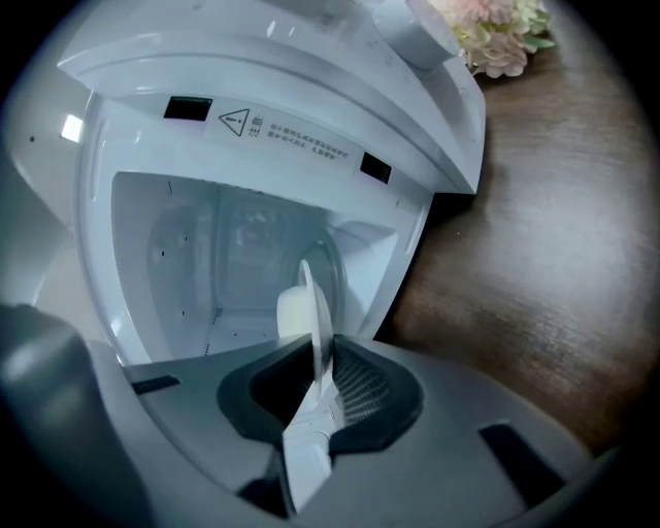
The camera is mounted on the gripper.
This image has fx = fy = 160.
What's the distance to the spot at pixel (278, 138) from the camera position?
The camera depth at the spot at pixel (278, 138) is 2.3 in.

What's the distance to the spot at pixel (209, 341) from the camera position?
The camera depth at the spot at pixel (209, 341) is 9.5 in.

What's the distance to the spot at pixel (461, 359) from the camera position?
The camera depth at the spot at pixel (461, 359) is 3.5 in.

